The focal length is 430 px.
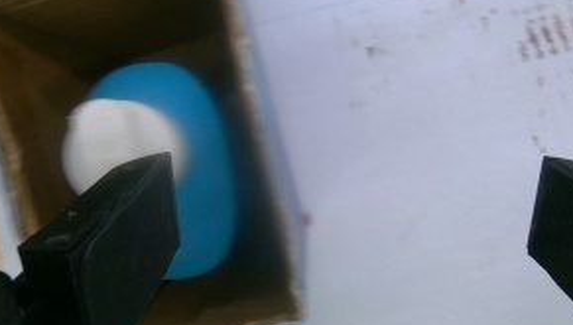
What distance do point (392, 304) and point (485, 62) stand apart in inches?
7.78

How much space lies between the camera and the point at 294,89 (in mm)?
318

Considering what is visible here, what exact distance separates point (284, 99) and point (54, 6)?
0.554 ft

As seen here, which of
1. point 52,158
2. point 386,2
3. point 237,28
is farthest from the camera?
point 386,2

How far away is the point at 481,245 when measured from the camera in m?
0.322

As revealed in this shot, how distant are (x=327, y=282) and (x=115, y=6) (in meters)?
0.235

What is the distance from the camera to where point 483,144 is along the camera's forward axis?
0.317 m

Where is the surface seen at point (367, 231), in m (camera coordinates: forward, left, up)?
(0.324, -0.062, -0.052)

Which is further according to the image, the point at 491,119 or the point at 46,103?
the point at 491,119

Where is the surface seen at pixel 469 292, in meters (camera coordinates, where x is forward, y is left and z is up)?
(0.325, -0.141, -0.100)

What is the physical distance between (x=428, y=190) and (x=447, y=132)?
0.150ft

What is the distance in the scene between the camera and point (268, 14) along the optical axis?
0.315 m

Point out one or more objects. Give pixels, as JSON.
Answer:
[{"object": "bottle", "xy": [199, 176]}]

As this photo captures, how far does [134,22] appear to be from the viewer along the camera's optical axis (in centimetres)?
23.0

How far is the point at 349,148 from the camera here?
32.0 cm

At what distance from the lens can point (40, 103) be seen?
19.2 cm

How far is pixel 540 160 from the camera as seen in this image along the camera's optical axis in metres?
0.317
